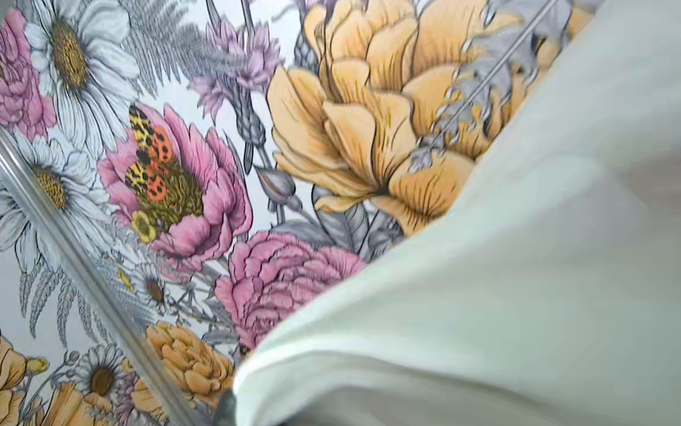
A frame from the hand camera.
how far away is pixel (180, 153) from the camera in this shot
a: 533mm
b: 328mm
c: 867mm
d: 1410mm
a
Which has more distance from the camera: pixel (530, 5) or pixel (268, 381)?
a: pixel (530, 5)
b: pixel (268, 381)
a
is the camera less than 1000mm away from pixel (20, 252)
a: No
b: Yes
b
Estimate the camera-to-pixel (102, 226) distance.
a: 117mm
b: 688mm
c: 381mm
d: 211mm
b
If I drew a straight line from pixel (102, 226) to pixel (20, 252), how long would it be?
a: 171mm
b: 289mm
a
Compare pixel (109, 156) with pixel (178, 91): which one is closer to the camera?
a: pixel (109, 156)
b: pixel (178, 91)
b
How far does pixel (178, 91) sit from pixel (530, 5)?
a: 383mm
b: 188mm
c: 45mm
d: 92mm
a
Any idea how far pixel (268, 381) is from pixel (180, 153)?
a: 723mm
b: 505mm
b
